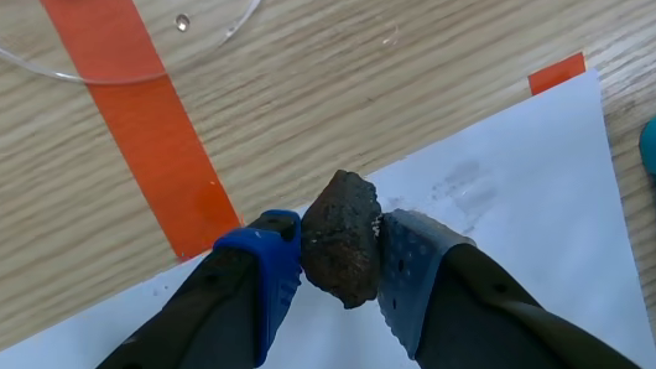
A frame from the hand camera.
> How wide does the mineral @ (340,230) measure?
21 millimetres
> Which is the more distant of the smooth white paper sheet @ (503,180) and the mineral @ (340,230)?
the smooth white paper sheet
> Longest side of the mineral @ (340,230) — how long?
36 millimetres
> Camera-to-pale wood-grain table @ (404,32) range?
136 millimetres
